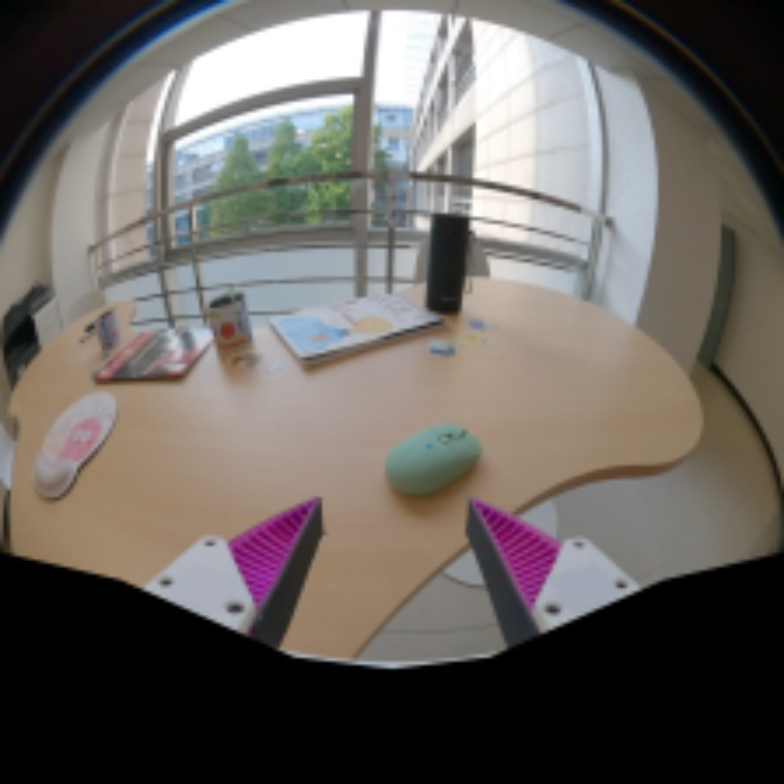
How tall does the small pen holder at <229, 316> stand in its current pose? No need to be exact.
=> about 3 inches
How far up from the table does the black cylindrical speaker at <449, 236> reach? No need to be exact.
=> about 7 inches
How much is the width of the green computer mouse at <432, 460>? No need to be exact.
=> about 2 inches
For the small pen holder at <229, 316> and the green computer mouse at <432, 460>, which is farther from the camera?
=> the small pen holder
